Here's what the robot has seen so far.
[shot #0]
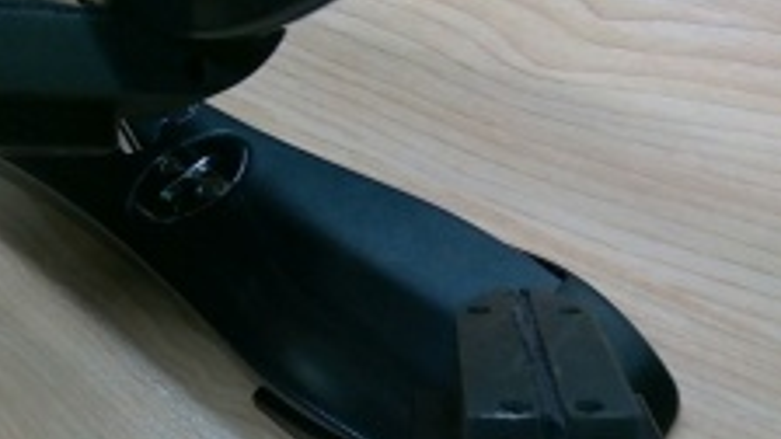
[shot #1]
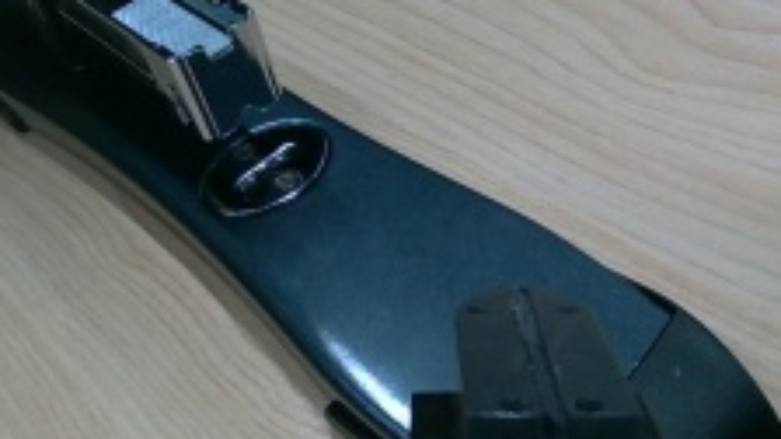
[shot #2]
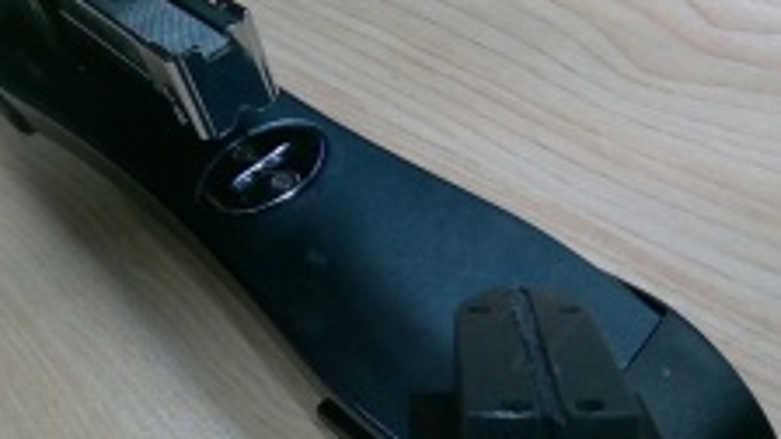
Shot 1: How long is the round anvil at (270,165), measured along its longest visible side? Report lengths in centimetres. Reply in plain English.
It measures roughly 2.7 centimeters.

